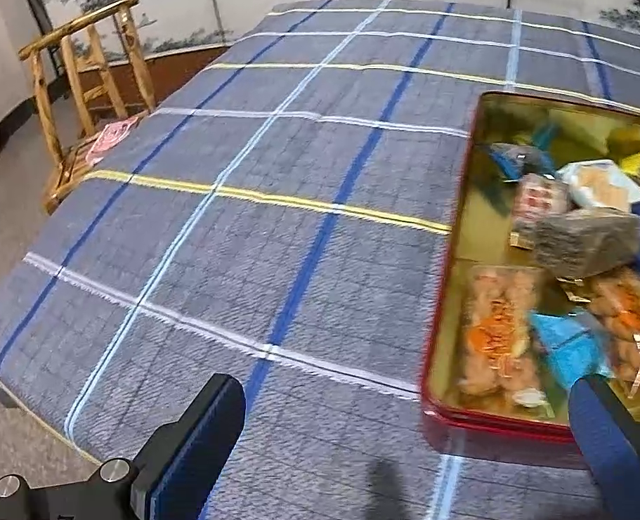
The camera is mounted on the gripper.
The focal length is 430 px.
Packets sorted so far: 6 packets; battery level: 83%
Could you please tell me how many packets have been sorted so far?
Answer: So far, 6 packets have been sorted.
Say whether the surface at (220, 313) sits closer to the lens than the surface at (266, 391) does. Reply YES or NO.
Answer: NO.
Which is the far one, the surface at (223, 35) or the surface at (190, 189)?
Answer: The surface at (223, 35).
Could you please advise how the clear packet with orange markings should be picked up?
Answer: Gently, without crushing its contents.
How far away does the spot at pixel (284, 230) sit from the point where this was shot? No need to be exact.
Answer: 287 mm.
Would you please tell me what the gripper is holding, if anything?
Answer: Nothing; it appears empty.
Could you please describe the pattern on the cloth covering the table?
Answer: It has a plaid pattern of crossing blue, white and yellow lines.
Depth estimate for the surface at (581, 502), please. No need to be exact.
Answer: 145 mm.
